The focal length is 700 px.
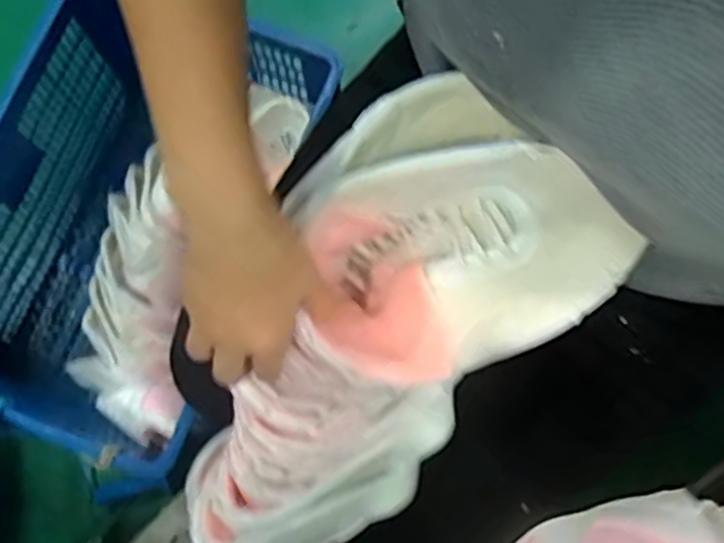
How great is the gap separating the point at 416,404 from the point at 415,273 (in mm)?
95

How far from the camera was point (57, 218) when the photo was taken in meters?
1.106

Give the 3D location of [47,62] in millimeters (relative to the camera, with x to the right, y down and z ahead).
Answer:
(-435, -288, 959)

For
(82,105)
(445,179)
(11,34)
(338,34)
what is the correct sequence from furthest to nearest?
1. (11,34)
2. (82,105)
3. (338,34)
4. (445,179)

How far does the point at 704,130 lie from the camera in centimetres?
24.6

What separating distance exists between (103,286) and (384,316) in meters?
0.706

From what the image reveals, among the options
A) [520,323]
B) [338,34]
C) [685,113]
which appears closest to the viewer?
[685,113]

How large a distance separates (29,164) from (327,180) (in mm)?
756

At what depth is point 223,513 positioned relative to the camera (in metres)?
0.523

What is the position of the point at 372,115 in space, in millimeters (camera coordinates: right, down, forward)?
(6, -90, 404)

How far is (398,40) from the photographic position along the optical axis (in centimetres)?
58.2

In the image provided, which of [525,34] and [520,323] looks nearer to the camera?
[525,34]

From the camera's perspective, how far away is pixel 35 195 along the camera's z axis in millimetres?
1039

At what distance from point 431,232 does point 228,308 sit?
156 millimetres

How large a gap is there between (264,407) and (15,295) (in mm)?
731

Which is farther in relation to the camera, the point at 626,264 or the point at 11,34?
the point at 11,34

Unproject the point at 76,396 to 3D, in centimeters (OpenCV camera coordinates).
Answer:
(-43.6, 19.2, 105.1)

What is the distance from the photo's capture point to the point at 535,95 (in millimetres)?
277

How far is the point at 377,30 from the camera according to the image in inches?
38.84

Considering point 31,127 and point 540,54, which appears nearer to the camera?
point 540,54

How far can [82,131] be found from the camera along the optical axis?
3.563 feet

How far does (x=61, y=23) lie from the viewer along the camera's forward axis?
3.159ft

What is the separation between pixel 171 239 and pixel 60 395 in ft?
0.954
